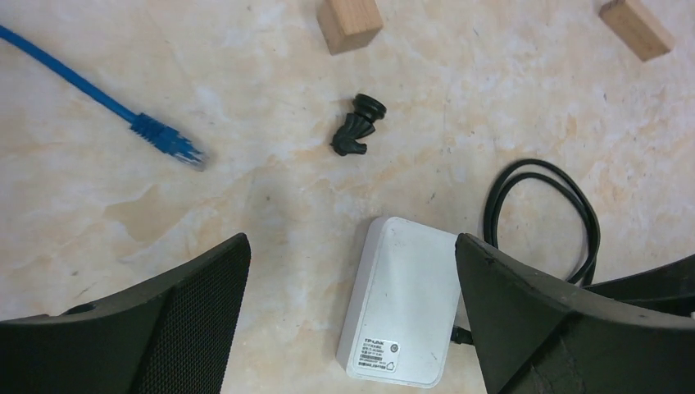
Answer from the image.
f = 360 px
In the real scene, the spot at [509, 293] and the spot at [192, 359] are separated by nine centimetres, point to point.
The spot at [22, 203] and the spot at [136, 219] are five centimetres apart.
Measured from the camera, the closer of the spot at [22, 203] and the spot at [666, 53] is the spot at [22, 203].
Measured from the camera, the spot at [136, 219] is twenty centimetres away.
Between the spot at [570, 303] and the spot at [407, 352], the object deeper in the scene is the spot at [407, 352].
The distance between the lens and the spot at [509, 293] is ten centimetres.
